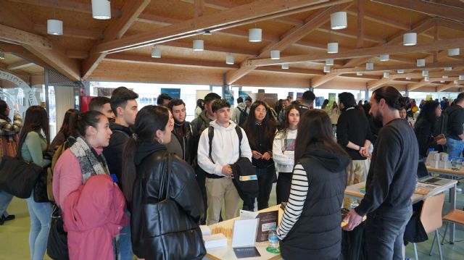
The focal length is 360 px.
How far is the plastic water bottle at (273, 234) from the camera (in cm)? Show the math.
Edges: (272, 224), (274, 248)
Actual span ≈ 14.8 cm
Apparent span = √((274 - 272)² + (248 - 224)²) = 24 px
Distance = focal length × actual span / apparent span = 360 × 14.8 / 24 = 222.0 cm
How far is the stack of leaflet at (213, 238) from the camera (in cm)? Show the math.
Edges: (202, 237), (226, 237)
Actual span ≈ 14.7 cm
Apparent span = 226 - 202 = 24 px
Distance = focal length × actual span / apparent span = 360 × 14.7 / 24 = 220.5 cm
